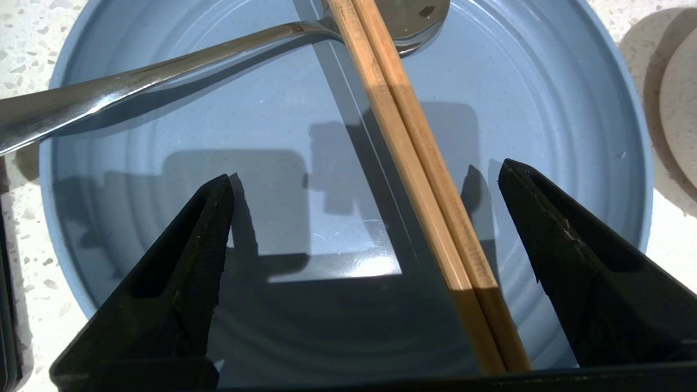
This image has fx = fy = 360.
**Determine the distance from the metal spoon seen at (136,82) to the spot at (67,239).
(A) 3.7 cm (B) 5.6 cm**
B

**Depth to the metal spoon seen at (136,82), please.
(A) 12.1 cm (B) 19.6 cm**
A

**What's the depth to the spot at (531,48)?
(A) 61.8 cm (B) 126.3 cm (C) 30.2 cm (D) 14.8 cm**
D

